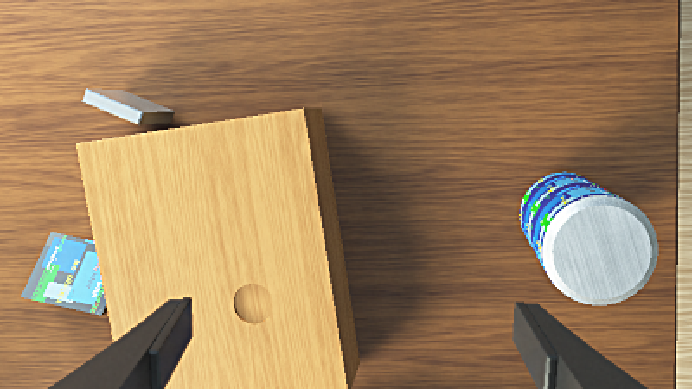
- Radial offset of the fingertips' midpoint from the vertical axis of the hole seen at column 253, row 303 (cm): 11.9
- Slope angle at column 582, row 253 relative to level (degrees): 0
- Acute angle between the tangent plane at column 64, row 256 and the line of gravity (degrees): 53
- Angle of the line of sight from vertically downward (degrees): 10
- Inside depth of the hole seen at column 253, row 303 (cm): 0.3
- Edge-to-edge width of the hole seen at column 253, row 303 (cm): 2.5
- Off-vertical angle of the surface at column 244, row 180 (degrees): 90
